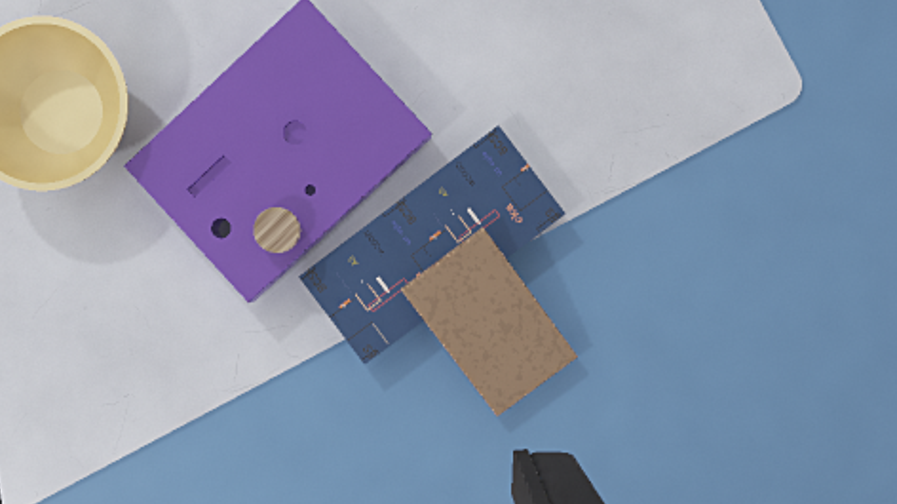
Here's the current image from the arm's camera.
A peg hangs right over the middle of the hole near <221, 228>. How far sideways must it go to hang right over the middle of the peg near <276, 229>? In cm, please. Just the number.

3

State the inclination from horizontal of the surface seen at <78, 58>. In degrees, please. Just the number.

46

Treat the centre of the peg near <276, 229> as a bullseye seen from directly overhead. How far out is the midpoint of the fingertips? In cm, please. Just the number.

6

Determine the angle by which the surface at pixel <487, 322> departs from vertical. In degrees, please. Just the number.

81

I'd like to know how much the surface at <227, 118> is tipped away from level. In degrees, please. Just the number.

0

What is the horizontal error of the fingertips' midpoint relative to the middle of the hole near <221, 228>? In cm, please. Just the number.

9

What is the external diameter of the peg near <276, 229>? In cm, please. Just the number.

2

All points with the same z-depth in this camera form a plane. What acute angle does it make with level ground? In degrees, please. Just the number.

3

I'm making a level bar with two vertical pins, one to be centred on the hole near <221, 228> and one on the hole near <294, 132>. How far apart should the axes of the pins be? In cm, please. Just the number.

6

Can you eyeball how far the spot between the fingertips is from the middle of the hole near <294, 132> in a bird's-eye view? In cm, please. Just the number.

10

